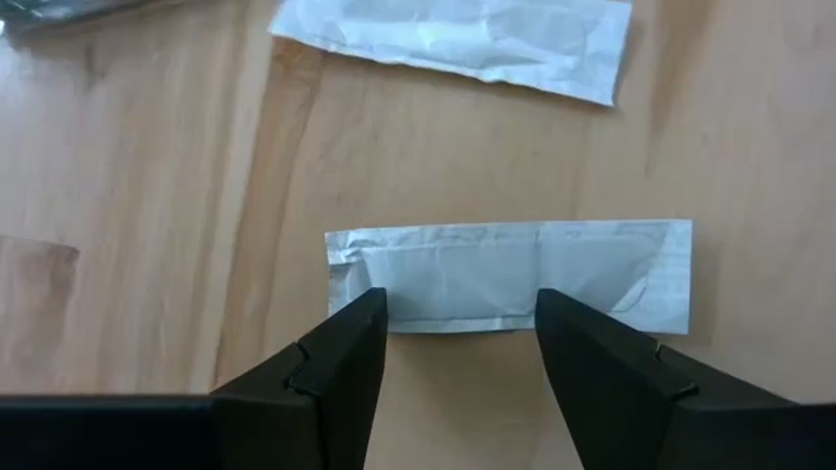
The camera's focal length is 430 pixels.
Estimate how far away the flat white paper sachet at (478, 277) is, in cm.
11.0
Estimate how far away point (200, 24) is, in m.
0.114
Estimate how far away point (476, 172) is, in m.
0.110
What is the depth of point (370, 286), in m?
0.110
